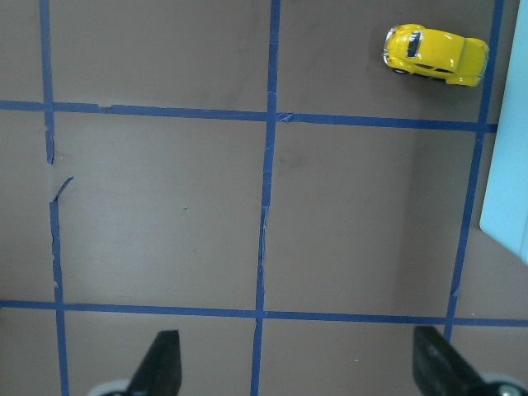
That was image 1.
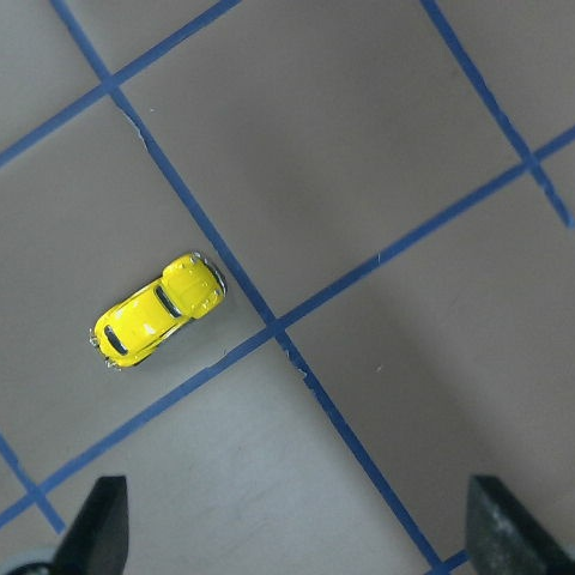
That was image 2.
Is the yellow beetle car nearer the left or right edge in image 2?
Left.
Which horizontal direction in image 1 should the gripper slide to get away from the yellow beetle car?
Left.
